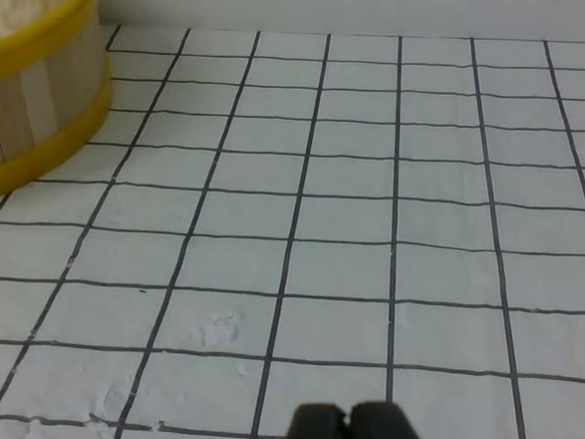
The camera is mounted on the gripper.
Query: Going by depth from the camera, is the surface at x=354, y=378 the nearer one relative to the surface at x=195, y=245?
Result: yes
Query: Is the surface at x=206, y=336 less than 20 in away from where the picture was taken?
Result: yes
Query: How much distance separates the camera from the surface at x=273, y=0? Answer in a sentence.
Result: The z-distance from the camera to the surface at x=273, y=0 is 24.3 in.
Query: Which is at less depth: the surface at x=480, y=180 or the surface at x=321, y=55? Answer in a sentence.
Result: When the surface at x=480, y=180 and the surface at x=321, y=55 are compared by distance to the camera, the closer is the surface at x=480, y=180.
Query: How far from the camera would you say the surface at x=37, y=136 is? Answer in a sentence.
Result: Measured from the camera, the surface at x=37, y=136 is 18.0 in away.
